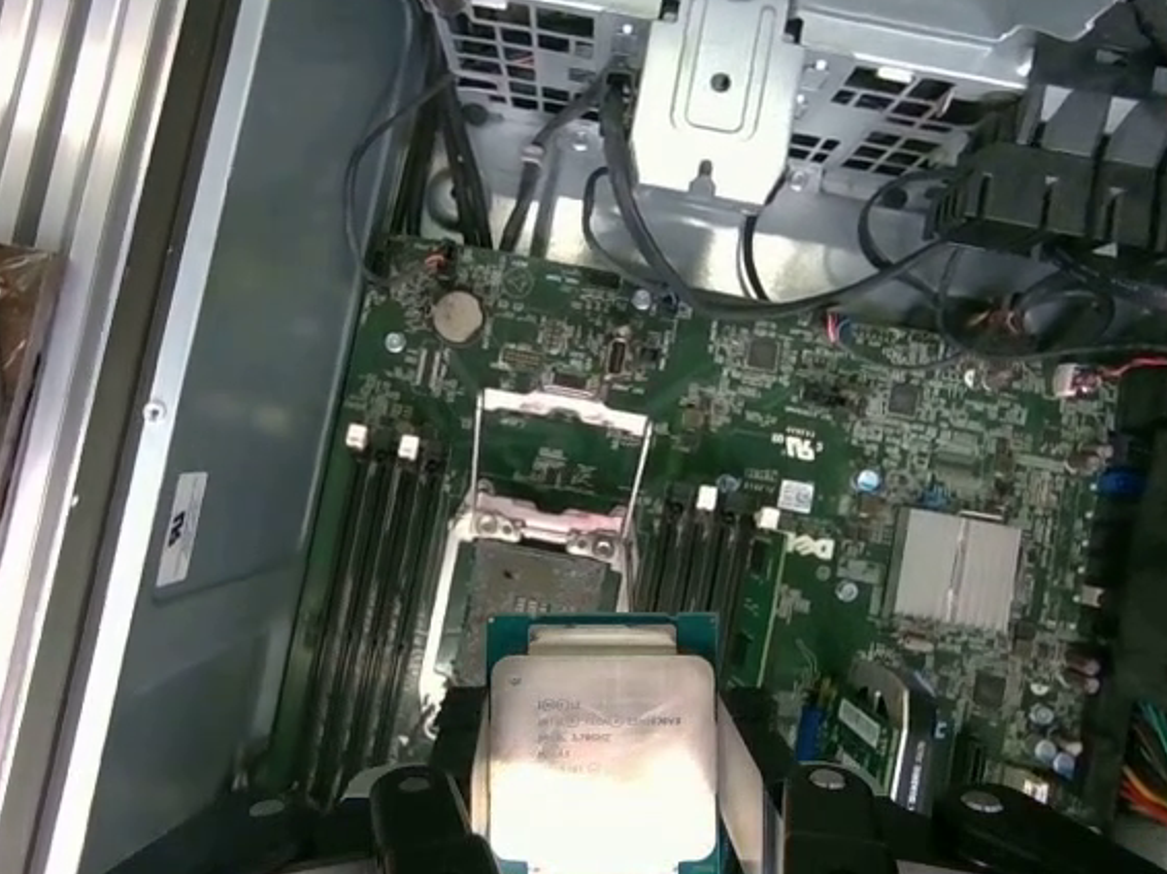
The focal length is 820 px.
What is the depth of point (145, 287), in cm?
18.1
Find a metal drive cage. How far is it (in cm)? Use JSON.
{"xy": [770, 27], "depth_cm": 25.3}
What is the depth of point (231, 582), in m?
0.26
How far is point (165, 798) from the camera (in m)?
0.24
